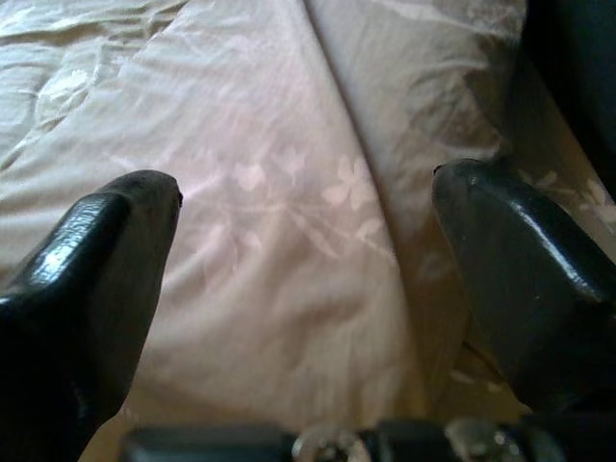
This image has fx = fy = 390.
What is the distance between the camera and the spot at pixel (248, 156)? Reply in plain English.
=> The camera is 23.9 centimeters from the spot at pixel (248, 156).
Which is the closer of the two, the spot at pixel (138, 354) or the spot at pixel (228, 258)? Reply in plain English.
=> The spot at pixel (138, 354) sits closer.
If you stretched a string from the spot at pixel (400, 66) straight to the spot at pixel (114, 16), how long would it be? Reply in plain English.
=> Approximately 51.1 centimeters.
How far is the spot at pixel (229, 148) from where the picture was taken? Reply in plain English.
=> The spot at pixel (229, 148) sits about 24.5 centimeters away.
